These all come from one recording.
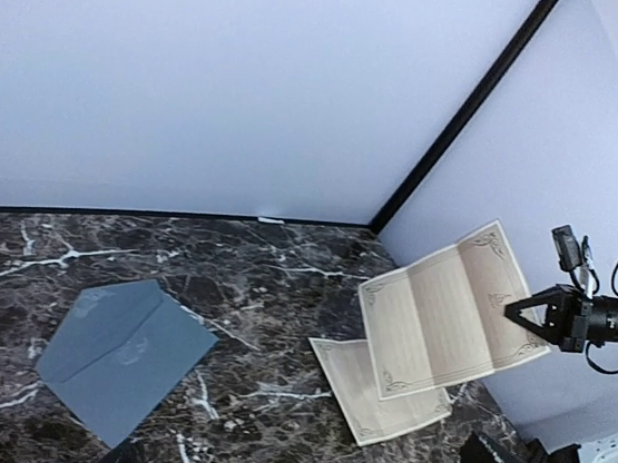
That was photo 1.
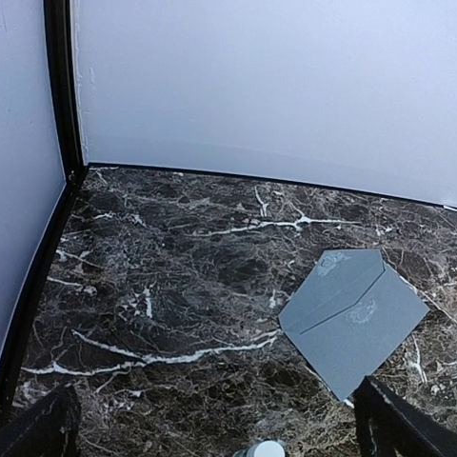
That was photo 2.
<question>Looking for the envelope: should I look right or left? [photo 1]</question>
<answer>left</answer>
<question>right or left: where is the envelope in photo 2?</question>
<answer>right</answer>
